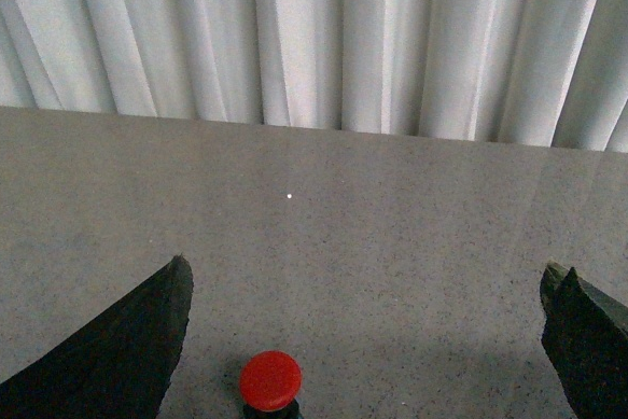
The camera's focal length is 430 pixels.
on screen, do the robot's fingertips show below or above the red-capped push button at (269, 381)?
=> above
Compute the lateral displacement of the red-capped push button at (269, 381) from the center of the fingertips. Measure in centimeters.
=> 4.2 to the left
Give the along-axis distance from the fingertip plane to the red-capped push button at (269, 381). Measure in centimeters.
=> 8.9
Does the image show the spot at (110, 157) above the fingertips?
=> yes
